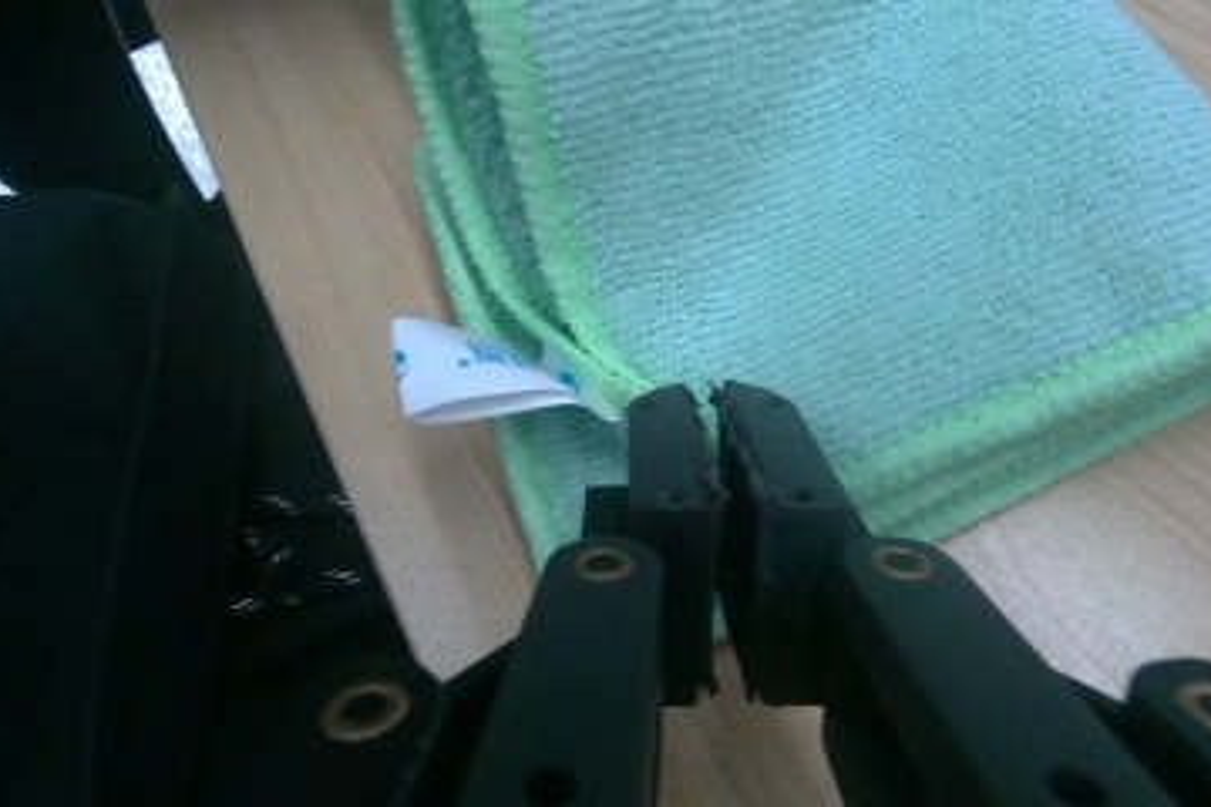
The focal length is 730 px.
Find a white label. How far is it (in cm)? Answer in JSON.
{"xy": [469, 371], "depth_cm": 10.2}
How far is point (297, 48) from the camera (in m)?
0.206
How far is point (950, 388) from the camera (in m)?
0.117
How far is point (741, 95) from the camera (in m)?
0.131
